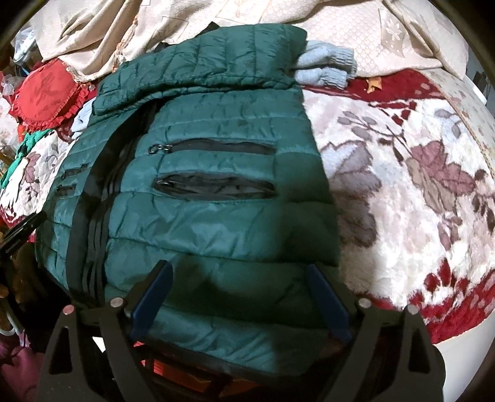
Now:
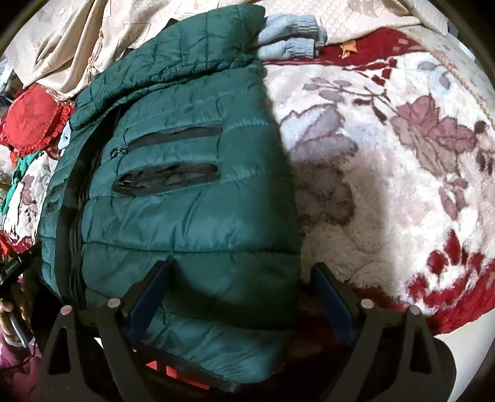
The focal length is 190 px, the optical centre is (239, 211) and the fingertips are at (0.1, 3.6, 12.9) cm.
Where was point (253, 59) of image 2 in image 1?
[294, 83]
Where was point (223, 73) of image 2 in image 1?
[268, 91]
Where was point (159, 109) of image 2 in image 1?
[207, 114]
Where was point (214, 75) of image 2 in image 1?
[259, 92]
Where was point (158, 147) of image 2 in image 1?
[211, 155]
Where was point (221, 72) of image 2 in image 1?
[265, 90]
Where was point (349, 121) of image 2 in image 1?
[375, 160]
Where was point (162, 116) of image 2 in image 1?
[212, 123]
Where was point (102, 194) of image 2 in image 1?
[139, 190]
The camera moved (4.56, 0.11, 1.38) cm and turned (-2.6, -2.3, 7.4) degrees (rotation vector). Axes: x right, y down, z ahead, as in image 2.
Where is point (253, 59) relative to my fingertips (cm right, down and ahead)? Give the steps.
Same point in image 1: (294, 83)
Lens distortion: too large to triangulate
Estimated depth: about 20.0 cm
Right of the camera: about 1.9 cm
Down from the camera: about -20.9 cm
Offset = (right, down, depth) - fingertips = (1.9, -20.9, 20.0) - (0.1, 3.6, 12.9) = (1.8, -24.5, 7.1) cm
Would closing now pinch that exact spot? no
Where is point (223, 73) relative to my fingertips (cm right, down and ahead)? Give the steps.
Same point in image 1: (268, 91)
Lens distortion: too large to triangulate
Estimated depth: about 18.7 cm
Right of the camera: about -2.0 cm
Down from the camera: about -16.9 cm
Offset = (right, down, depth) - fingertips = (-2.0, -16.9, 18.7) - (0.1, 3.6, 12.9) = (-2.1, -20.5, 5.8) cm
Would closing now pinch that exact spot? no
